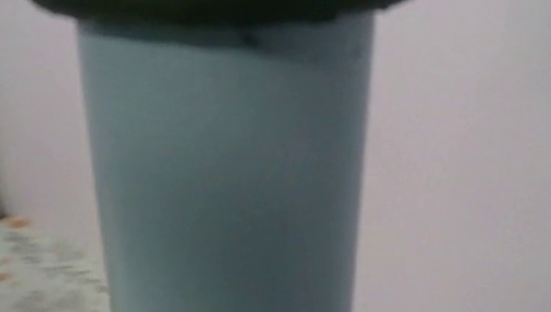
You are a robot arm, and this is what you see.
Query: What depth would a depth sensor at the camera report for the point at [509, 276]?
Result: 41.3 centimeters
Query: Compute the depth of the point at [24, 75] in camera coordinates.
Result: 77.6 centimeters
Query: Compare the depth of the point at [35, 91] and the point at [235, 180]; which is closer to the camera?
Result: the point at [235, 180]
Query: Give me the range from the camera to the point at [416, 35].
Result: 40.8 centimeters
Query: How much distance separates the camera from the point at [396, 37]?
Result: 41.8 centimeters
Query: Quick one: depth of the point at [72, 150]?
Result: 75.5 centimeters
Query: If I drew a straight line from the point at [24, 75] to the point at [396, 37], how long would it be?
Result: 53.1 centimeters
Query: In three-dimensional space, how far apart are the point at [35, 91] and the point at [416, 35]?
Result: 52.5 centimeters
